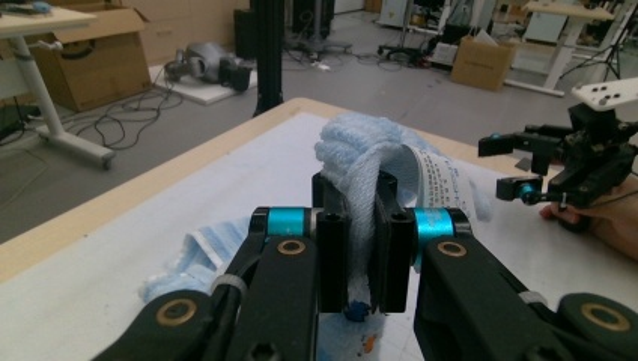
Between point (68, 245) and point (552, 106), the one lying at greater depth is point (552, 106).
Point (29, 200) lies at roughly 1.31 metres from the camera.
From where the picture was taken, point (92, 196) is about 1.36 metres away.
